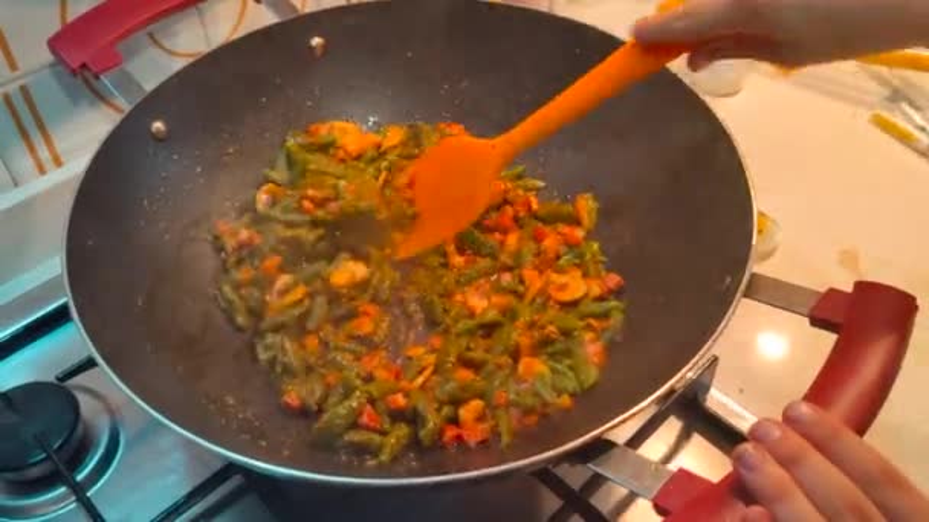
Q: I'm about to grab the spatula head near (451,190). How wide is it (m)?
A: 0.048
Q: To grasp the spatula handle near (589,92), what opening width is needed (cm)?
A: 1.6
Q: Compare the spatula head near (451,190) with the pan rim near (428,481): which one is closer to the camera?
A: pan rim
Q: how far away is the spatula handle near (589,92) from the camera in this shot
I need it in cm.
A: 71.5
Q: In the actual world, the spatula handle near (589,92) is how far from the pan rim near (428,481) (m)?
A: 0.218
